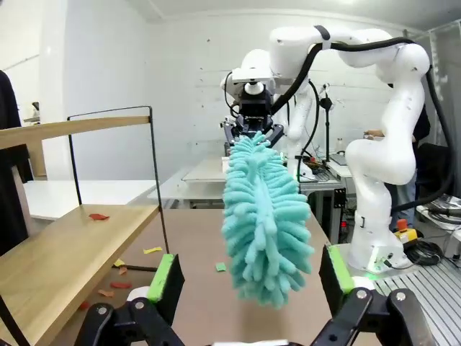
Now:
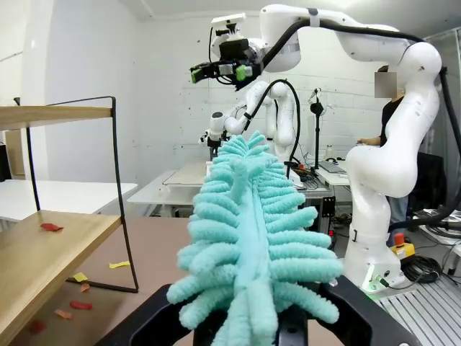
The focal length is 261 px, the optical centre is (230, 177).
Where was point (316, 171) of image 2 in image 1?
[327, 164]
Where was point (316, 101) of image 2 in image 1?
[325, 97]
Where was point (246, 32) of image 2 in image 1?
[255, 29]
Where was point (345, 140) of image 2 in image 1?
[355, 132]
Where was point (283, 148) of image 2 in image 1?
[293, 142]
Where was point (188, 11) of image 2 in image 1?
[197, 12]
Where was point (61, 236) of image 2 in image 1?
[109, 223]
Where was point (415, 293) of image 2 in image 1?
[417, 274]
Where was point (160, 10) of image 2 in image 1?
[170, 11]
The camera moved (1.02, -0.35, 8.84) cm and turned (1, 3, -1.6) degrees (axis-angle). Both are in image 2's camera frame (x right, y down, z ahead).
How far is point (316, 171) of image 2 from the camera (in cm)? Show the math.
In image 1: (327, 164)
Lens distortion: small
With the camera's turn undone = (327, 164) rotated by (-1, -3, 1.6) degrees = (312, 171)
Shift in x = 312 - 316 = -4 px, too small to triangulate
Estimated depth ≈ 202.1 cm
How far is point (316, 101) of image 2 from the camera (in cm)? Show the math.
In image 1: (325, 97)
Lens distortion: too large to triangulate
Estimated depth ≈ 197.4 cm
